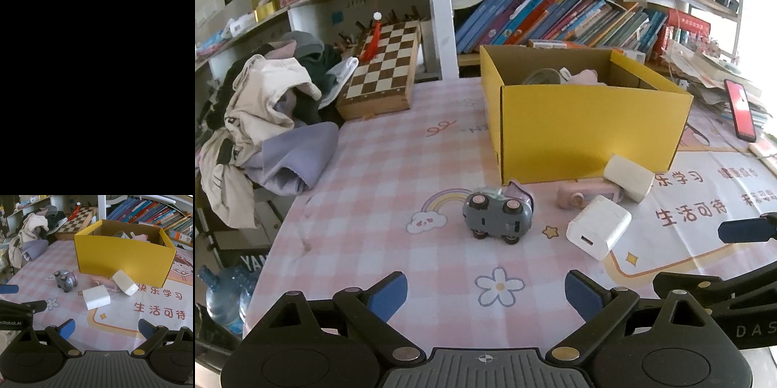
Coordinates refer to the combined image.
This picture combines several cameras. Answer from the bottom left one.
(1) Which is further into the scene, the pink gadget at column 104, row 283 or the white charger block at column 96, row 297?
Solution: The pink gadget.
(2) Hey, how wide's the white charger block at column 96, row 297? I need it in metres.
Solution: Roughly 0.051 metres.
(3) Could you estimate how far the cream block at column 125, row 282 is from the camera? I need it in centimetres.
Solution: Roughly 23.3 centimetres.
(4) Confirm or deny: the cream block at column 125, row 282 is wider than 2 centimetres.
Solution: Yes.
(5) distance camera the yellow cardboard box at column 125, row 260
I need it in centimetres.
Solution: Roughly 24.6 centimetres.
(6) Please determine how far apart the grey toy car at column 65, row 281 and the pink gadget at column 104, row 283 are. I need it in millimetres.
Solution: Roughly 90 millimetres.
